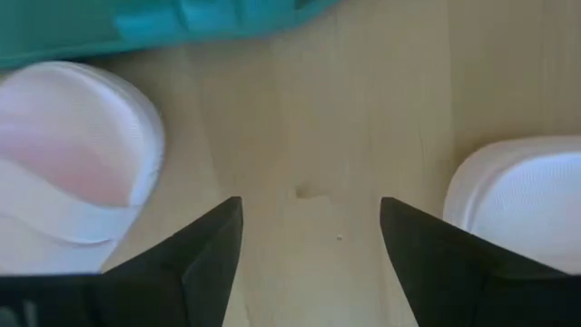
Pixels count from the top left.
Query: How far does the surface at 533,226 lie from the point of view of this shot?
Result: Approx. 17.4 cm
Query: How much distance separates the camera from the surface at 255,28?
Result: Approx. 15.2 cm
Query: Distance of the surface at 305,123 relative to the surface at 371,40?
Result: Approx. 5.9 cm
Query: How far does the camera sit from the surface at 339,62?
Result: Approx. 16.6 cm
Query: Quick one: depth of the surface at 130,160?
Result: Approx. 15.9 cm
Query: What's the camera's distance to the surface at 305,123?
Result: Approx. 17.5 cm
Query: Give an estimate of the distance between the surface at 339,62 and the surface at 255,28.
Result: Approx. 5.0 cm
